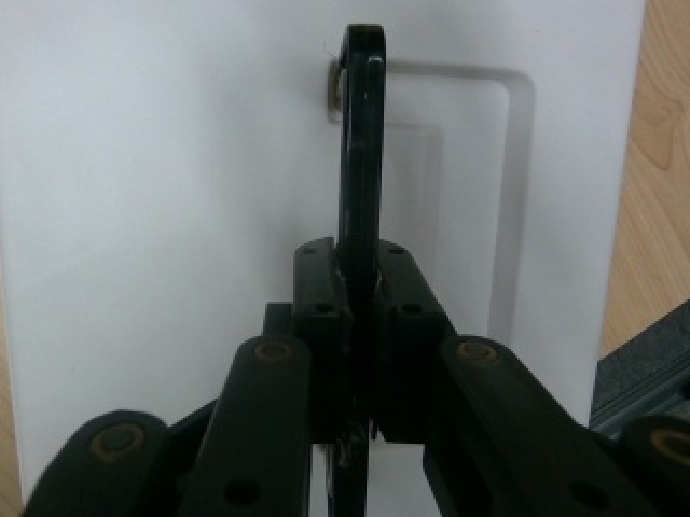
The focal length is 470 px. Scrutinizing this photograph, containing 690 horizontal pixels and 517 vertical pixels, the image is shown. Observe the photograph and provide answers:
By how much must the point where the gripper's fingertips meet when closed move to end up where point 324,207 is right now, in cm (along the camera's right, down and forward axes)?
(-0.6, -2.6, 6.8)

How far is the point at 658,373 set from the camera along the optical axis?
41.77 inches

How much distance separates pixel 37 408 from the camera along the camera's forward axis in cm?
16.2

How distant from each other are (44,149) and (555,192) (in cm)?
19.6

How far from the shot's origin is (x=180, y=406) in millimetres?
180

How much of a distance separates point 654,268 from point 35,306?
257mm

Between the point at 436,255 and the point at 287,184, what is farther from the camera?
the point at 436,255

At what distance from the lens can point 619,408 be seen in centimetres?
104.9

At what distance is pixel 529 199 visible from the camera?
201mm

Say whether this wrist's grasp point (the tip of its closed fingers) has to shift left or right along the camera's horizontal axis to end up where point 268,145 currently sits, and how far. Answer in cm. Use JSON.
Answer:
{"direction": "left", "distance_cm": 2.7}

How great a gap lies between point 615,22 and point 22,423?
0.277 metres

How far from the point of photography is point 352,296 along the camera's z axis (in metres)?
0.091

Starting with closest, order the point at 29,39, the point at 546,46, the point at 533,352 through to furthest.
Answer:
1. the point at 29,39
2. the point at 546,46
3. the point at 533,352

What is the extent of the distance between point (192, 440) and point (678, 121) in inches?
9.23

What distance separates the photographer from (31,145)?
0.484 feet

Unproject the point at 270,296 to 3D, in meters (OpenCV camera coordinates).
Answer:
(-0.030, 0.015, 0.182)

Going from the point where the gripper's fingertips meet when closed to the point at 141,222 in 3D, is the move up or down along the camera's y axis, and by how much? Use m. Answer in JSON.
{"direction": "up", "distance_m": 0.019}

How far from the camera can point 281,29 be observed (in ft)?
0.534

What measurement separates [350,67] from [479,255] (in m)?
0.135

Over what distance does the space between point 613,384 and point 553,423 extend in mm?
1140

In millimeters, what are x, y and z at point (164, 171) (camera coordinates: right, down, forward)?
(-65, -31, 162)

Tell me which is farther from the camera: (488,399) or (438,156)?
(438,156)

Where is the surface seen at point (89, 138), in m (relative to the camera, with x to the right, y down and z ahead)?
(-0.088, -0.041, 0.153)

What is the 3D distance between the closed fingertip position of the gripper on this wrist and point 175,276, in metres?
0.084

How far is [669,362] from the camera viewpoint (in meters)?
1.064

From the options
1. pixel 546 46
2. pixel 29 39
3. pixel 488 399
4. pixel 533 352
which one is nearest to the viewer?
pixel 488 399

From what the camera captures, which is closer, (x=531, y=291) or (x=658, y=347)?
(x=531, y=291)
